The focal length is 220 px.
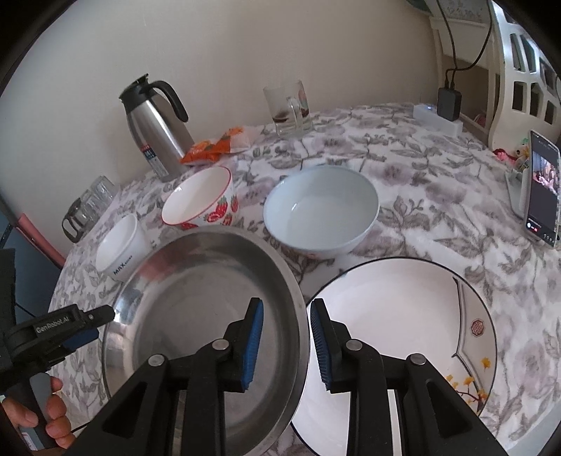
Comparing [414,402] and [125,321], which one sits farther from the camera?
[125,321]

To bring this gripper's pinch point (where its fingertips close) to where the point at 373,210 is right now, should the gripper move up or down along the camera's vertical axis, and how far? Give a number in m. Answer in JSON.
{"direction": "up", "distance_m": 0.070}

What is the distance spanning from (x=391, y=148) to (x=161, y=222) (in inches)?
17.17

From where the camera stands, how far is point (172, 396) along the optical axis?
54 mm

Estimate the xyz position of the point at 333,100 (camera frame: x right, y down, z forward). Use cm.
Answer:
(12.9, -38.3, 45.9)

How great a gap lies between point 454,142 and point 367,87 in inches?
11.09

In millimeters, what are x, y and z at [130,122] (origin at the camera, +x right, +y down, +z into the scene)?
(-353, -288, 339)

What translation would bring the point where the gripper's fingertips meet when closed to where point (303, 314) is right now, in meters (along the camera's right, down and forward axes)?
(0.011, 0.007, 0.005)

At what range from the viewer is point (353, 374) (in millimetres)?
64

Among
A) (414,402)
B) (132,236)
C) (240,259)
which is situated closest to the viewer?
(414,402)

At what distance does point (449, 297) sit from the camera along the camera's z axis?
0.480 feet

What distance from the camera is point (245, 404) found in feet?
0.429

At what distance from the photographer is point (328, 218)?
0.227 meters

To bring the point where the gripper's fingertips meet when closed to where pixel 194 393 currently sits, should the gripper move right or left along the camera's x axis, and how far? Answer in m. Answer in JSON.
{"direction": "left", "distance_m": 0.028}

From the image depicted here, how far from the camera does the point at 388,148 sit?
30.5 centimetres

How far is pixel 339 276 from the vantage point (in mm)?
177

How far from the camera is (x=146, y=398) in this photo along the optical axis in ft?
0.143

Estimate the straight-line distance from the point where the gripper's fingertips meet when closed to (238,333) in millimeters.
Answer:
49

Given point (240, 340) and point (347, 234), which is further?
point (347, 234)

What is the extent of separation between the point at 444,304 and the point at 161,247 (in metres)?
0.299

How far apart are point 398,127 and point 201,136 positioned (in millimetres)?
513

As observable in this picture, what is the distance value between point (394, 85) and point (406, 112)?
12.1 cm

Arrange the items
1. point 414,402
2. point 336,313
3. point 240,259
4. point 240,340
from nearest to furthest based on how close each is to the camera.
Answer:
point 414,402 → point 240,340 → point 336,313 → point 240,259

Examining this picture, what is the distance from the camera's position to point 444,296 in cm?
15.0

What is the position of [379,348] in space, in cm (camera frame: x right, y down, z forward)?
(8.1, 8.7, 15.7)

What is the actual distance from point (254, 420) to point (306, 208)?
0.213 m

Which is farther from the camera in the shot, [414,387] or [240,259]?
[240,259]
